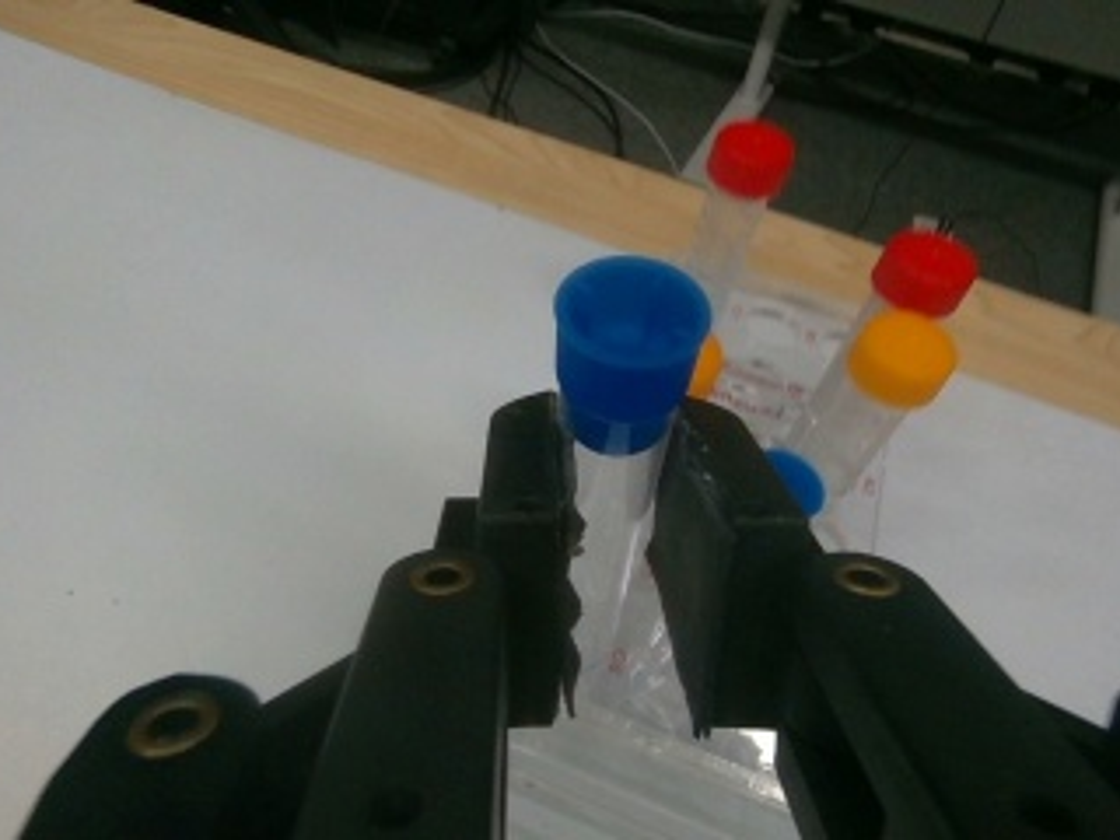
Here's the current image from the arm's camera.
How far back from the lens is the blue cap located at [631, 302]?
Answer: Measured from the camera, the blue cap located at [631, 302] is 69 millimeters away.
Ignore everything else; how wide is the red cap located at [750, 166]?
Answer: The breadth of the red cap located at [750, 166] is about 20 millimeters.
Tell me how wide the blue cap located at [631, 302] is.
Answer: The width of the blue cap located at [631, 302] is 12 millimeters.
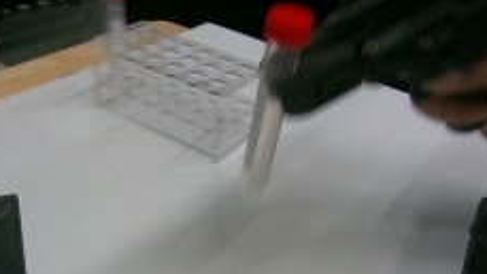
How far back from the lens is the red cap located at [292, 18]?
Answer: Measured from the camera, the red cap located at [292, 18] is 210 millimeters away.
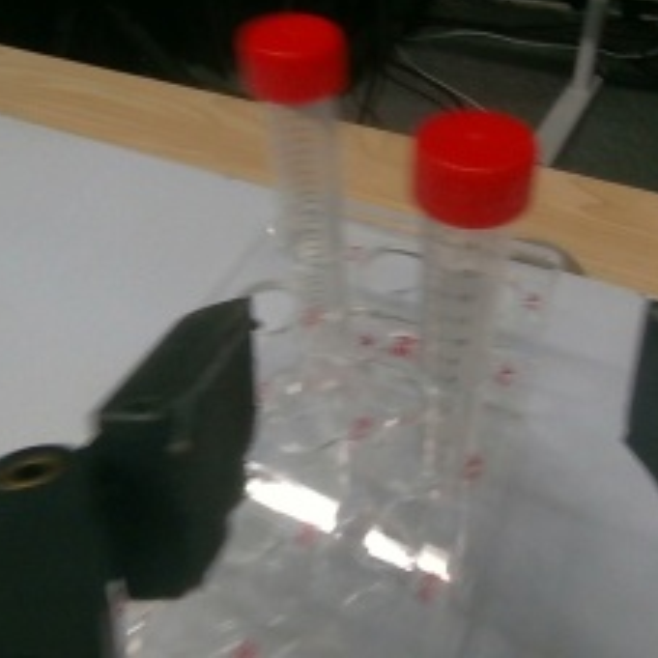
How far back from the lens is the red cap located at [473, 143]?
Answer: Measured from the camera, the red cap located at [473, 143] is 101 millimeters away.
